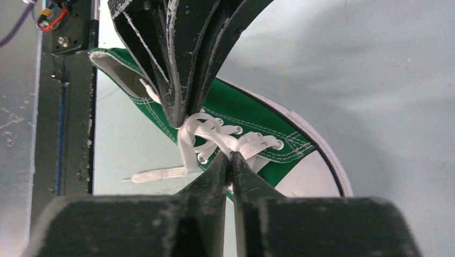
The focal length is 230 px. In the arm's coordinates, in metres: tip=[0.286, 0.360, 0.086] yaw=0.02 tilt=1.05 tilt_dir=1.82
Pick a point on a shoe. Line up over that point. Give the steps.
Shoe: pixel (242, 123)
Where the gripper would land: (259, 156)
Gap right in the picture ≈ -0.005 m
Gap up in the picture ≈ 0.028 m
Picture right, in the arm's axes = (cos(yaw), sin(yaw)) = (cos(0.02), sin(0.02)) = (1.000, 0.020)
Picture up, in the arm's axes = (-sin(yaw), cos(yaw)) = (-0.020, 1.000)
Move = gap right × picture right + gap up × picture up = -0.005 × (1.000, 0.020) + 0.028 × (-0.020, 1.000) = (-0.006, 0.028) m
New position = tip + move = (0.286, 0.360) + (-0.006, 0.028) = (0.280, 0.388) m
Distance to move = √((-0.006)² + 0.028²) = 0.029 m
Lined up already (within 0.02 m)? 0.029 ≥ 0.02, so no
